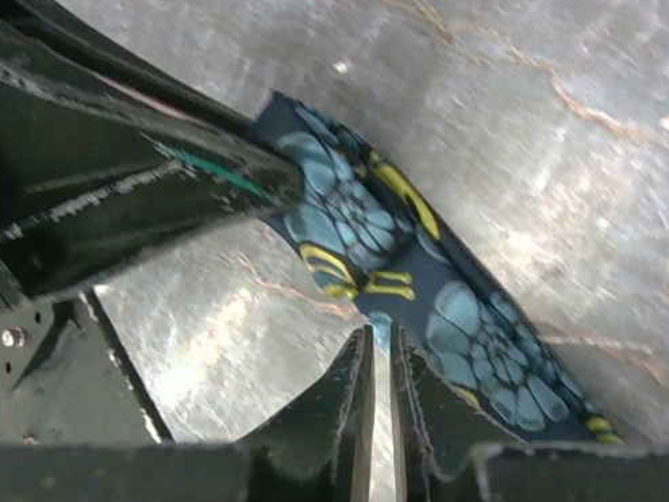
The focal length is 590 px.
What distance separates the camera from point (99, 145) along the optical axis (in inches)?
5.89

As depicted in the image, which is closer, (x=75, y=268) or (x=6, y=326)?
(x=75, y=268)

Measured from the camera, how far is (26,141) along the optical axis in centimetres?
14.4

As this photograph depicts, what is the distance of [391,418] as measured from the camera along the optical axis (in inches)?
7.28

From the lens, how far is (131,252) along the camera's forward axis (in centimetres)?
16.6

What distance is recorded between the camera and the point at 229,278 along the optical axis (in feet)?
0.758

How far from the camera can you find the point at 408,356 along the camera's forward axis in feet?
0.396

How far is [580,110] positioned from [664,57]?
0.075ft

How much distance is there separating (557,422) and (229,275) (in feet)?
0.444

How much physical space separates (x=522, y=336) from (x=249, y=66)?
0.472 ft

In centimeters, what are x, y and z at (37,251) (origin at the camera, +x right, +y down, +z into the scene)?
(-7.5, 0.0, 15.5)

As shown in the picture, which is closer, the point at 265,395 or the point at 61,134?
the point at 61,134

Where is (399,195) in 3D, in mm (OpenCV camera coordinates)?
(20, -17, 178)

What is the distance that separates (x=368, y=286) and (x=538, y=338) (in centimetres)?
5.4

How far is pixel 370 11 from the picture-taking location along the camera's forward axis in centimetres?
19.4

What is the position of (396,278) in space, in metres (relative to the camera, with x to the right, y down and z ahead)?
(0.019, 0.008, 0.175)

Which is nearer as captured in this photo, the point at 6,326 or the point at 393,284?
the point at 393,284

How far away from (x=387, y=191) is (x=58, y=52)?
0.092m

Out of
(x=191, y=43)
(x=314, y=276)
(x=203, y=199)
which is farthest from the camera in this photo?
(x=191, y=43)

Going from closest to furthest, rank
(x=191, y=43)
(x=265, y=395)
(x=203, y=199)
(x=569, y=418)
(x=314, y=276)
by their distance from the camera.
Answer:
1. (x=569, y=418)
2. (x=203, y=199)
3. (x=314, y=276)
4. (x=265, y=395)
5. (x=191, y=43)

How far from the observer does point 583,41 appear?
0.151 meters

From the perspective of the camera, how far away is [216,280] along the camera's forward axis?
0.235m

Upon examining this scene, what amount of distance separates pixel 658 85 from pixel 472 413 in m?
0.102
